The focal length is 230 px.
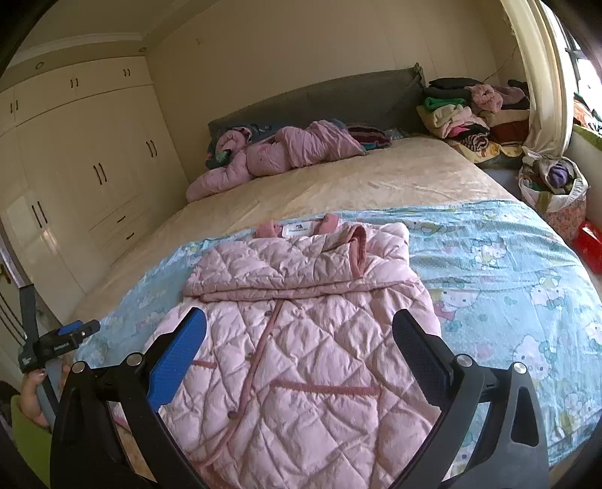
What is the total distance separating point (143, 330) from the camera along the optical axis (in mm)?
477

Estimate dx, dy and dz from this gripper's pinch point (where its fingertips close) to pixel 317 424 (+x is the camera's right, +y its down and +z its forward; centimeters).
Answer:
(1.9, 16.3, 7.4)

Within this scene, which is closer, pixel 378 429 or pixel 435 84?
pixel 378 429

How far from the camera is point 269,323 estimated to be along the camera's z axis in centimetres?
37.4

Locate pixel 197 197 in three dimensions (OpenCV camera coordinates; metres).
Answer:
(-0.768, -0.372, 1.600)

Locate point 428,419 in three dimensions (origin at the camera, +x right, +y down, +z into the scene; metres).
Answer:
(0.138, 0.185, 0.167)

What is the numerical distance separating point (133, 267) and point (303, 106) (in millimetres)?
1807

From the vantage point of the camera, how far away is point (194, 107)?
6.954ft

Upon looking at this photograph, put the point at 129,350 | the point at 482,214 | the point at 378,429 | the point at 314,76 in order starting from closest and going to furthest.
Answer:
the point at 378,429 → the point at 129,350 → the point at 482,214 → the point at 314,76

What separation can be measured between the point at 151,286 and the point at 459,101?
199.8 cm

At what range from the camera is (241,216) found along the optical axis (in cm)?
98.2

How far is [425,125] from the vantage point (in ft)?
4.759

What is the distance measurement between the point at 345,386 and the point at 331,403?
1.10 inches

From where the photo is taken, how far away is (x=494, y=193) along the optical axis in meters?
0.540

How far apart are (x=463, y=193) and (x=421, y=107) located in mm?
1323

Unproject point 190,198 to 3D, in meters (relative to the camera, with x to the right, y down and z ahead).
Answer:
(-0.833, -0.373, 1.611)

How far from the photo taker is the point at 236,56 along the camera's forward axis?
1.722m

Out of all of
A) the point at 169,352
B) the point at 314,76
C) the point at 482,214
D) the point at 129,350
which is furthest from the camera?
the point at 314,76

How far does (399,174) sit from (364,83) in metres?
1.277

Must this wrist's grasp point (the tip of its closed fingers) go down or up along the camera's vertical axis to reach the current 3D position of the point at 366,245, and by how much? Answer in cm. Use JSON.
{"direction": "up", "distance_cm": 3.9}

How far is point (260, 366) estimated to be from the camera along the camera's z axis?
0.297 metres

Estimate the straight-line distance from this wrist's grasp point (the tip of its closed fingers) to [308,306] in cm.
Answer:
26.8

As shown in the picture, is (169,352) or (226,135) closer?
(169,352)

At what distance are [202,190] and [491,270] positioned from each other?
1.711m

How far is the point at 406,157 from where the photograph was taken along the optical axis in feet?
3.493

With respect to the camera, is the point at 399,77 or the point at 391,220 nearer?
the point at 391,220

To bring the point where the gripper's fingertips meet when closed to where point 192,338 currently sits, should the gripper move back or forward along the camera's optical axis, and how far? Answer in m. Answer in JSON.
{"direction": "back", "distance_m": 0.037}
